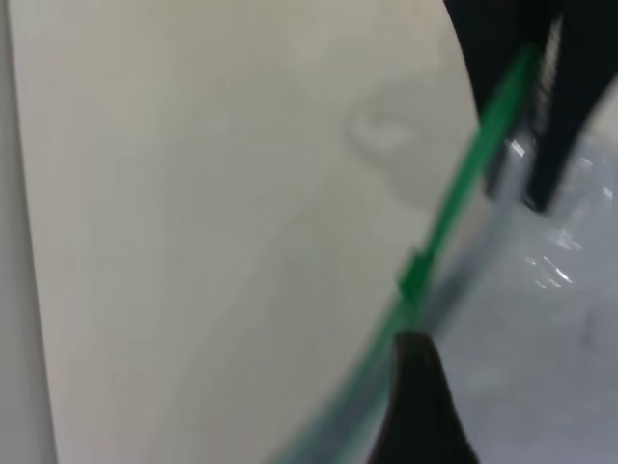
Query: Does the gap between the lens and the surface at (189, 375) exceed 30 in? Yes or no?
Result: no
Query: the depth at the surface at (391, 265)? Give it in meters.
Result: 0.315 m
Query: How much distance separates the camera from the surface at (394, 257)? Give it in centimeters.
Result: 31.4 cm
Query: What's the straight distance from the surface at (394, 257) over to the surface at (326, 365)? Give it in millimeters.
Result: 72 mm
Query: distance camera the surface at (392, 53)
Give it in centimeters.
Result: 32.0 cm
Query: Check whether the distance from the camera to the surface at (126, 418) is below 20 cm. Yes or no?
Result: no
